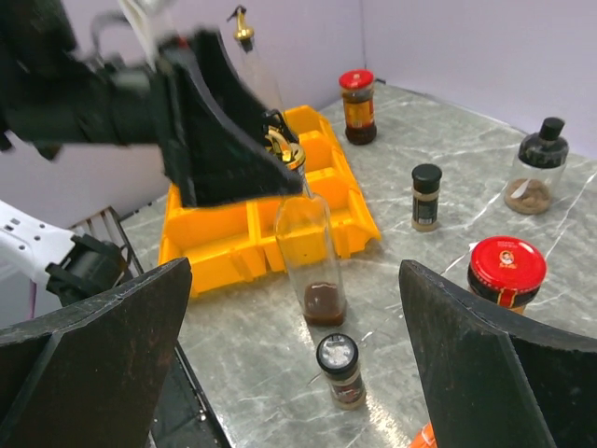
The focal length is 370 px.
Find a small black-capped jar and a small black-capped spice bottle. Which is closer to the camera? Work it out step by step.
Small black-capped jar: at (539, 161), depth ≈ 49.4 cm
Small black-capped spice bottle: at (337, 349), depth ≈ 35.2 cm
Depths: 35.2 < 49.4
Closer to the camera: small black-capped spice bottle
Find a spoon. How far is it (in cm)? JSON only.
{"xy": [519, 191], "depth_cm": 55.0}
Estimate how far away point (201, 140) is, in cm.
23.6
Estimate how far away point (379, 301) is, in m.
0.499
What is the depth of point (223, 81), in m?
0.308
